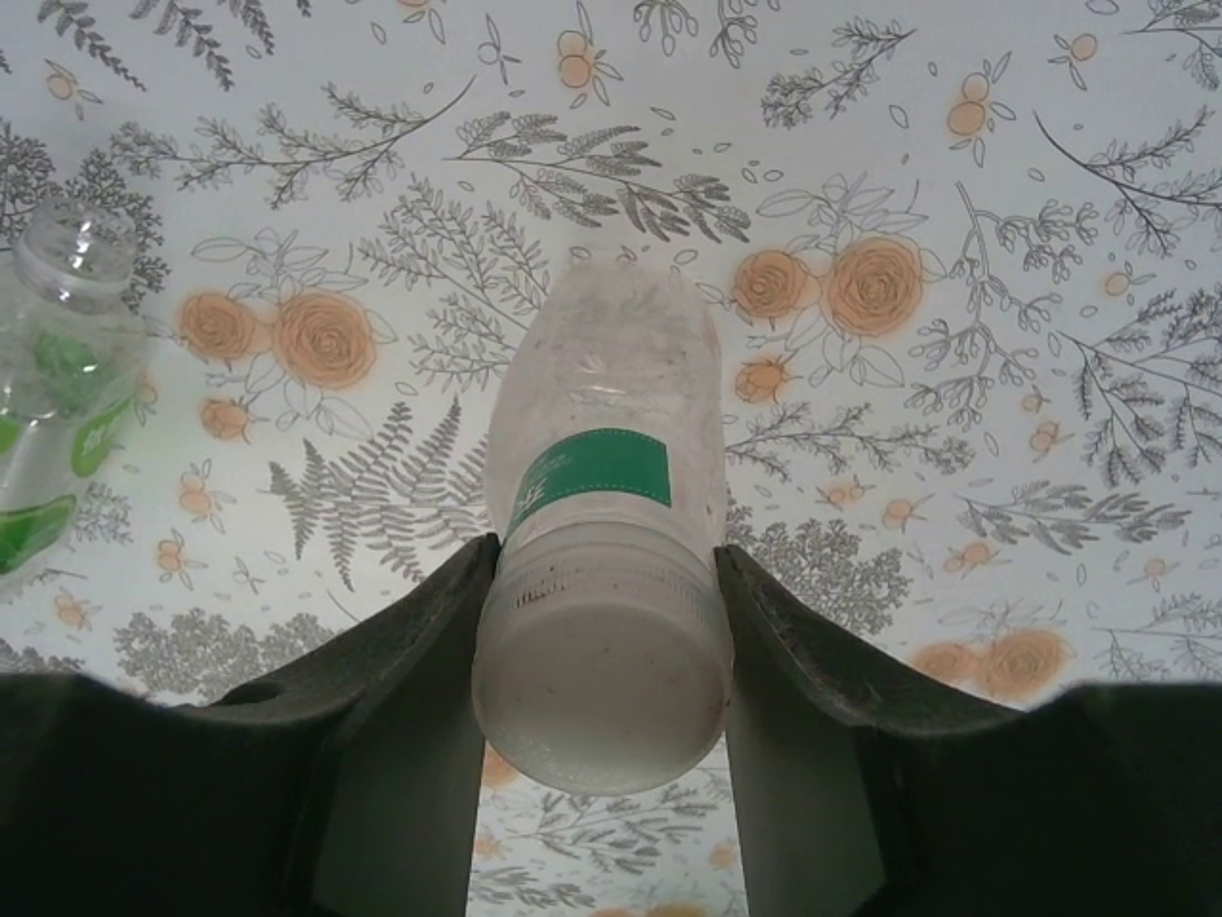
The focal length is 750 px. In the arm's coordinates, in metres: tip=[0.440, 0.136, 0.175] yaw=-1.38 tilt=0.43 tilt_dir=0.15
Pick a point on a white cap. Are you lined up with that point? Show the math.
White cap: pixel (602, 688)
Spot straight below the gripper: (605, 552)
Gap right in the image ≈ -0.001 m
Gap up in the image ≈ 0.003 m
Image right, in the arm's axes = (cos(yaw), sin(yaw)) = (cos(-1.38), sin(-1.38)) = (0.190, -0.982)
Image up, in the arm's axes = (-sin(yaw), cos(yaw)) = (0.982, 0.190)
Move = gap right · image right + gap up · image up = -0.001 · (0.190, -0.982) + 0.003 · (0.982, 0.190) = (0.003, 0.002) m
Goal = tip + move = (0.440, 0.136) + (0.003, 0.002) = (0.443, 0.138) m
Length of the move = √(0.003² + 0.002²) = 0.004 m
Lined up (within 0.02 m)? 0.004 < 0.02, so yes
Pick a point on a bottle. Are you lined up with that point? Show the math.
Bottle: pixel (611, 430)
Spot straight below the gripper: (605, 552)
Gap right in the image ≈ 0.001 m
Gap up in the image ≈ 0.020 m
Image right, in the arm's axes = (cos(yaw), sin(yaw)) = (cos(-1.38), sin(-1.38)) = (0.190, -0.982)
Image up, in the arm's axes = (-sin(yaw), cos(yaw)) = (0.982, 0.190)
Move = gap right · image right + gap up · image up = 0.001 · (0.190, -0.982) + 0.020 · (0.982, 0.190) = (0.020, 0.003) m
Goal = tip + move = (0.440, 0.136) + (0.020, 0.003) = (0.460, 0.139) m
Length of the move = √(0.020² + 0.003²) = 0.02022 m
Lined up (within 0.02 m)? 0.02022 ≥ 0.02, so no
